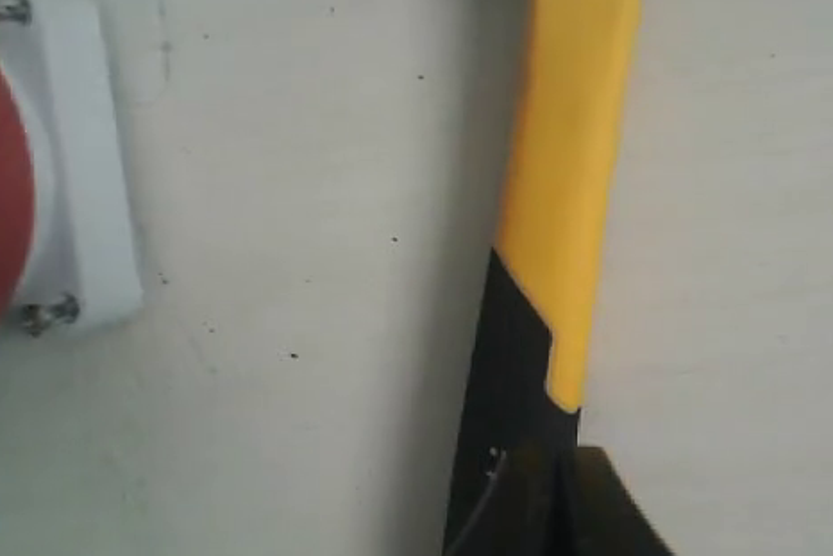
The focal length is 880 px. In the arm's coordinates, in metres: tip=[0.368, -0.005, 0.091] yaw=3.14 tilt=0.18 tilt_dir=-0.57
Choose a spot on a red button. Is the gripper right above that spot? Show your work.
Red button: pixel (6, 210)
Going straight down, the gripper lands at: (613, 294)
Gap right in the picture ≈ -0.138 m
Gap up in the picture ≈ 0.022 m
Picture right, in the arm's axes = (cos(yaw), sin(yaw)) = (cos(3.14), sin(3.14)) = (-1.000, 0.002)
Picture up, in the arm's axes = (-sin(yaw), cos(yaw)) = (-0.002, -1.000)
Move = gap right × picture right + gap up × picture up = -0.138 × (-1.000, 0.002) + 0.022 × (-0.002, -1.000) = (0.138, -0.022) m
Goal = tip + move = (0.368, -0.005) + (0.138, -0.022) = (0.506, -0.027) m
Length of the move = √(0.138² + (-0.022)²) = 0.140 m
Lined up (within 0.02 m)? 0.140 ≥ 0.02, so no
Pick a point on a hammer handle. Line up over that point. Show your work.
Hammer handle: pixel (531, 353)
Going straight down, the gripper lands at: (613, 294)
Gap right in the picture ≈ -0.018 m
Gap up in the picture ≈ -0.009 m
Picture right, in the arm's axes = (cos(yaw), sin(yaw)) = (cos(3.14), sin(3.14)) = (-1.000, 0.002)
Picture up, in the arm's axes = (-sin(yaw), cos(yaw)) = (-0.002, -1.000)
Move = gap right × picture right + gap up × picture up = -0.018 × (-1.000, 0.002) + (-0.009) × (-0.002, -1.000) = (0.018, 0.009) m
Goal = tip + move = (0.368, -0.005) + (0.018, 0.009) = (0.386, 0.004) m
Length of the move = √(0.018² + 0.009²) = 0.02012 m
Lined up already (within 0.02 m)? 0.02012 ≥ 0.02, so no
